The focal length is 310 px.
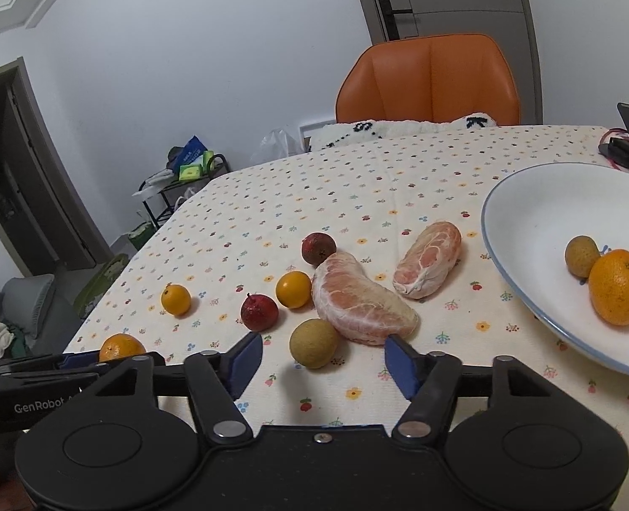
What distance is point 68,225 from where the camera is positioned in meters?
2.162

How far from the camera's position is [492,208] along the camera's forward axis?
182mm

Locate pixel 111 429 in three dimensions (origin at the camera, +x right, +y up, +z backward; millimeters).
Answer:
(-42, -35, -47)

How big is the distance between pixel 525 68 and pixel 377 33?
0.819 metres

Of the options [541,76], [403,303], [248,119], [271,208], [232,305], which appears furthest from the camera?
[248,119]

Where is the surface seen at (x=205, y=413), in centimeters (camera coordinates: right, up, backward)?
(-2.4, -3.5, -6.1)

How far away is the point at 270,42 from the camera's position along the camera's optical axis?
4.594 feet

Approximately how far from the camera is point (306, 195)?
1.197ft

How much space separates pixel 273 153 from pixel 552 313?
5.106 ft

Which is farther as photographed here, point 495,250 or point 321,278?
point 321,278

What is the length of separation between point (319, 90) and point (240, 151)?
2.044ft

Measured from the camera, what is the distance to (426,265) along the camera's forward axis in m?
0.184

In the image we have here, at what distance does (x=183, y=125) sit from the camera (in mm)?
1779

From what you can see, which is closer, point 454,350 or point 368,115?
point 454,350

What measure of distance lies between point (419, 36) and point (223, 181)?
4.567 ft

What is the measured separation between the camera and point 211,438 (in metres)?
0.052

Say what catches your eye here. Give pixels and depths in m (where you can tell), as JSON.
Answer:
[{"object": "small yellow-orange fruit", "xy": [293, 289], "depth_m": 0.208}, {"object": "white bowl", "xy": [524, 220], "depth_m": 0.191}, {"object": "peeled pomelo segment", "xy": [362, 299], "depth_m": 0.181}, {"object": "orange", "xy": [619, 286]}, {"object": "round yellow-brown fruit", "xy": [313, 343], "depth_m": 0.164}, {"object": "small brownish fruit", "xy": [581, 256], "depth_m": 0.140}]

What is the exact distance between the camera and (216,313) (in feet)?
0.778
